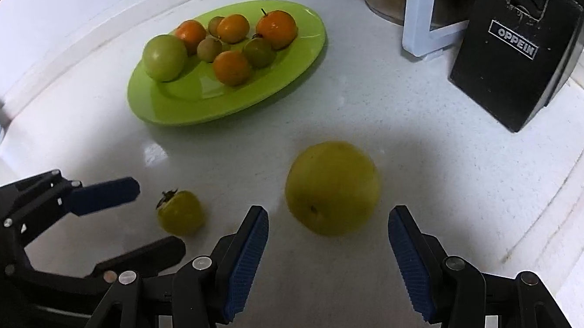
Prompt: In a vertically flipped version of this photo, is the plate at pixel (194, 99) on the left or right?
Response: Left

Prompt: A robot reported the dark green fruit at pixel (257, 51) as the more distant object compared with the larger yellow round fruit at pixel (332, 184). Was that report accurate?
Response: Yes

Prompt: Would taping a card over the right half of the image leave the plate at pixel (194, 99) mostly uncovered?
Response: Yes

Prompt: A caption banner slides in from one edge of the photo. From which edge, top or bottom, must it come to cover the dark green fruit at pixel (257, 51) before the larger yellow round fruit at pixel (332, 184)?
Response: Top

